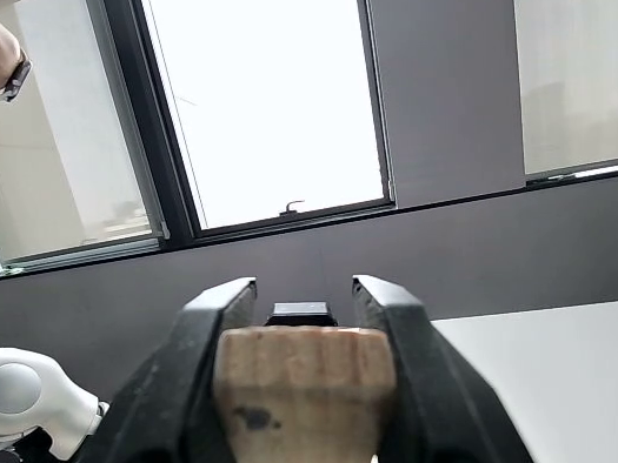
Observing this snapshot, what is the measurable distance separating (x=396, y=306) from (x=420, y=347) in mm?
13

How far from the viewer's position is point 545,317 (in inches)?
30.34

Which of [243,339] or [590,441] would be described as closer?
[243,339]

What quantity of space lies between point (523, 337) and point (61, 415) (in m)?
0.772

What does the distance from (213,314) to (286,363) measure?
0.83 inches

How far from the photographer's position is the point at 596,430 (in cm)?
44.9

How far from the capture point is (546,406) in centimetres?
51.4

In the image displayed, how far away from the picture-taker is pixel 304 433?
0.063 meters

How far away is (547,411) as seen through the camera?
0.500 m

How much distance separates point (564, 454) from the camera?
424 millimetres

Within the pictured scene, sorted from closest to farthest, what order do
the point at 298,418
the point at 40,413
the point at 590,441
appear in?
the point at 298,418 → the point at 40,413 → the point at 590,441

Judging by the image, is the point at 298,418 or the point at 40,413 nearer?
the point at 298,418

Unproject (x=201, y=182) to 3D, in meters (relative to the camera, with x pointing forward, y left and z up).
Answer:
(1.641, 0.481, 0.215)

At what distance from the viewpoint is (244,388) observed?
0.061m

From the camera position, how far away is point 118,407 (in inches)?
2.27

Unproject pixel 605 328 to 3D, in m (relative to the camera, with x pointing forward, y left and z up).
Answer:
(0.683, -0.584, -0.191)

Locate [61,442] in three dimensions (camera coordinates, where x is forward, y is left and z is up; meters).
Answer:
(0.288, 0.209, -0.179)

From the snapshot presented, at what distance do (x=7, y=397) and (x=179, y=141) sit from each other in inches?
57.94

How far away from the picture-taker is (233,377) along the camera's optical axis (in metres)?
0.061

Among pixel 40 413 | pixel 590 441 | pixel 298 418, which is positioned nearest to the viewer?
pixel 298 418

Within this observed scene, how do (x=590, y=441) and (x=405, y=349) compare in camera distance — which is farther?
(x=590, y=441)

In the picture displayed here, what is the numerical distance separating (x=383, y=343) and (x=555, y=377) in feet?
2.233

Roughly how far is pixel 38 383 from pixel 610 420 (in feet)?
2.193
